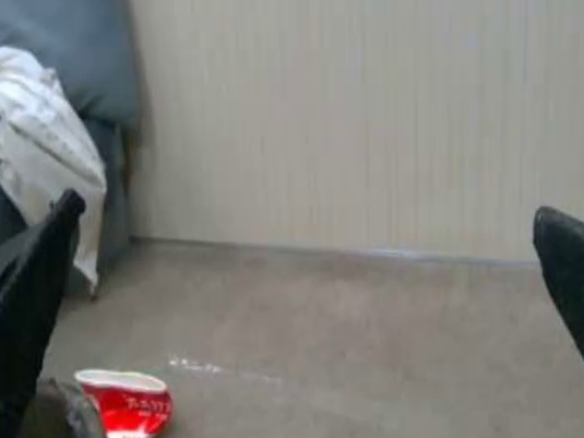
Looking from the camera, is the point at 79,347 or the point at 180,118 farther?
the point at 180,118

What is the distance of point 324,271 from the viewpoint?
1.228 meters

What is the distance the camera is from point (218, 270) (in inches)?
50.56

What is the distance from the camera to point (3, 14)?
1.260 meters

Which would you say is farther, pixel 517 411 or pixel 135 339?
pixel 135 339

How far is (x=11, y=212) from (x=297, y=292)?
1.948 ft

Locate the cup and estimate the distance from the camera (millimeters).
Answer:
(124,406), 795 millimeters

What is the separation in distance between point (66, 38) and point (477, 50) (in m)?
0.908

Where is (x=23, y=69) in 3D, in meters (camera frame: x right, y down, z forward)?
(-0.607, -0.254, 1.189)

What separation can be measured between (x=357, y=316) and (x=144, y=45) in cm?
73.4

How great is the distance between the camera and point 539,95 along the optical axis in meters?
1.074

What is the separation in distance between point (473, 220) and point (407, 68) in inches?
11.10

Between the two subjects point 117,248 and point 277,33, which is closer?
point 277,33

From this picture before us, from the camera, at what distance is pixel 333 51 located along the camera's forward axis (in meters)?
1.181

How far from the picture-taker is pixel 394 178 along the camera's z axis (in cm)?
120.3

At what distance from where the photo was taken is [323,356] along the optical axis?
3.102 ft

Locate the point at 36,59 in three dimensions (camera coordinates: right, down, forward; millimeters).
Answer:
(-596, -279, 1228)

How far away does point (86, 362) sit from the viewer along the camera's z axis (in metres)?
1.004
